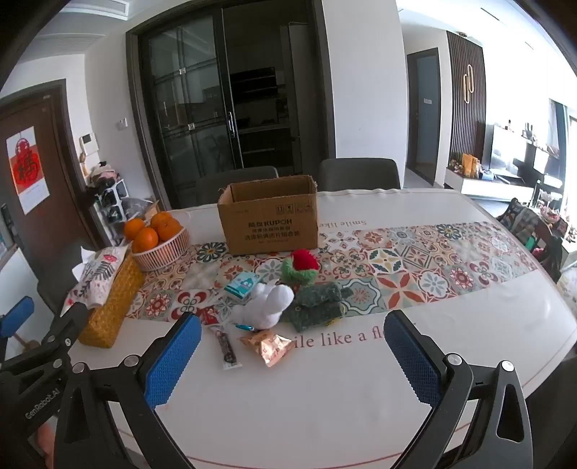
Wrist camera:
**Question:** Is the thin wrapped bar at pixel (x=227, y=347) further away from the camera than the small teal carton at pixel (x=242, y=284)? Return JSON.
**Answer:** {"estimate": false}

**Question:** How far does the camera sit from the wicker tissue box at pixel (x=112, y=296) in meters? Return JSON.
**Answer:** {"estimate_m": 0.384}

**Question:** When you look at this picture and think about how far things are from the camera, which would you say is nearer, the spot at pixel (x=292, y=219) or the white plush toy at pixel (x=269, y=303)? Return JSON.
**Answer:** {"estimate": "white plush toy at pixel (x=269, y=303)"}

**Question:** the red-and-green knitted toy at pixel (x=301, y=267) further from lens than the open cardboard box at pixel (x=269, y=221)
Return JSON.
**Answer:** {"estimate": false}

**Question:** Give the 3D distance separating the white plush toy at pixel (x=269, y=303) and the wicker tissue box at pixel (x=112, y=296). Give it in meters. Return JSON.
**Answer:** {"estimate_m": 0.388}

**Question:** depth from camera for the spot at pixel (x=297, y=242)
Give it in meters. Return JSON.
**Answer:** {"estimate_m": 0.553}

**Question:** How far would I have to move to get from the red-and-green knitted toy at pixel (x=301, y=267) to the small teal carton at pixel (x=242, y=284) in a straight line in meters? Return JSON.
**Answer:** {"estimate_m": 0.128}

